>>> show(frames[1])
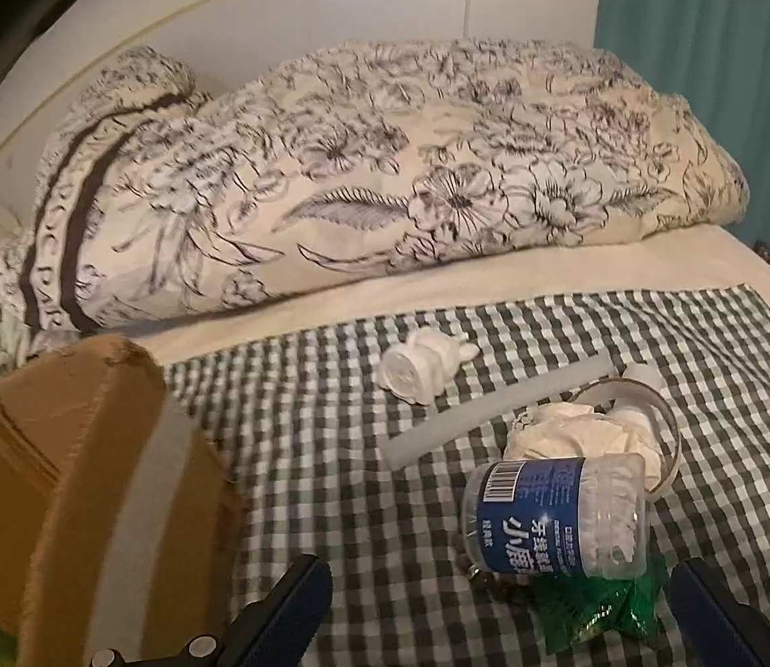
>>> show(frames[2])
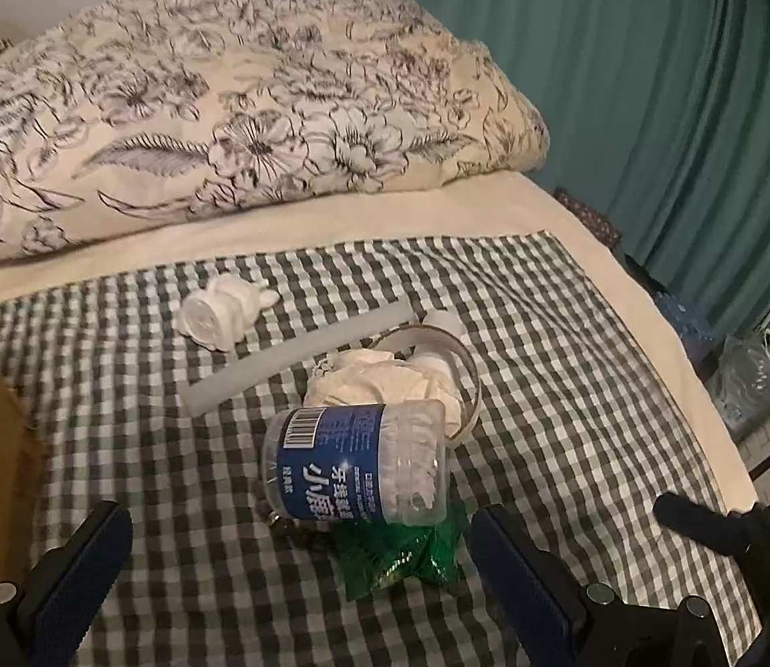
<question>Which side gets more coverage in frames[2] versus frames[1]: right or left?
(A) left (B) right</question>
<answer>(B) right</answer>
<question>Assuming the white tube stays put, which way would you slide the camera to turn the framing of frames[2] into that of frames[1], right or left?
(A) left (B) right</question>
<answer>(A) left</answer>
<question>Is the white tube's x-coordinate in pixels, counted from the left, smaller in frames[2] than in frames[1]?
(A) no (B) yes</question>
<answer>(B) yes</answer>
